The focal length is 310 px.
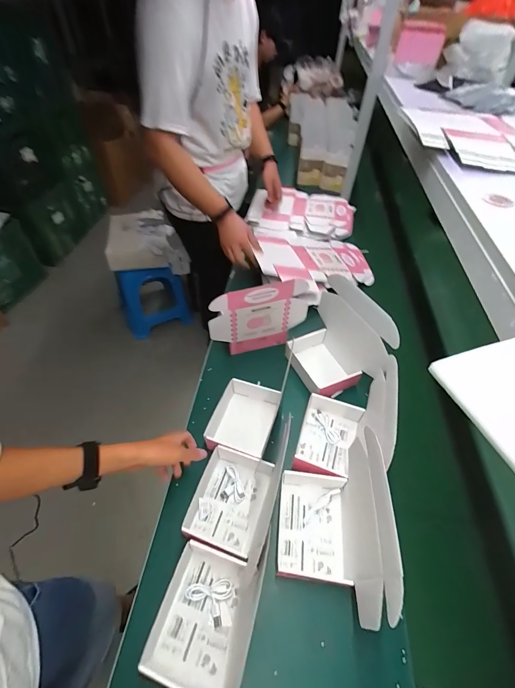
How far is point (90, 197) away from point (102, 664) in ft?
8.051

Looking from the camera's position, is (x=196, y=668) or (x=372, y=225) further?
(x=372, y=225)

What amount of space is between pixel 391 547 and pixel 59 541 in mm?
999

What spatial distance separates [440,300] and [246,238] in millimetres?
675

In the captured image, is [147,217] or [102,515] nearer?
[102,515]

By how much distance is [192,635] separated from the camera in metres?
0.475

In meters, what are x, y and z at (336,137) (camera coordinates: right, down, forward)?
(0.325, -0.848, 1.267)

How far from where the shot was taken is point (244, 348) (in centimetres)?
81.9

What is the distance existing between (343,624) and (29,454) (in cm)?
53.1

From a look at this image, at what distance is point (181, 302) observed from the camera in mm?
1636

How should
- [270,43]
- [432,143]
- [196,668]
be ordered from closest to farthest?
[196,668]
[432,143]
[270,43]

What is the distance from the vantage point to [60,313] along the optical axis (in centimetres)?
168.4

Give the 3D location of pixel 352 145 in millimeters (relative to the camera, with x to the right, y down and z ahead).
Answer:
(386, -806, 1257)

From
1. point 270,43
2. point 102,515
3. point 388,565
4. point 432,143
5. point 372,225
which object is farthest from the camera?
point 270,43

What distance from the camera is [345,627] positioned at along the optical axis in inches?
18.89

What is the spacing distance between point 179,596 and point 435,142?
91.8 cm

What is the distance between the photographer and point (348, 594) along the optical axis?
50.4 cm

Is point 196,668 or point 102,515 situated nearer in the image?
point 196,668

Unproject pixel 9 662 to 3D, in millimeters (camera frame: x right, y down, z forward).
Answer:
(-297, 381, 370)

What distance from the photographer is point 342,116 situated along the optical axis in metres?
1.229

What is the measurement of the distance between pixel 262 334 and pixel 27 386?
5.243ft

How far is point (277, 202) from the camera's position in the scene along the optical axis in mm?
1182

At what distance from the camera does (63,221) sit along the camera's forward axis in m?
1.868
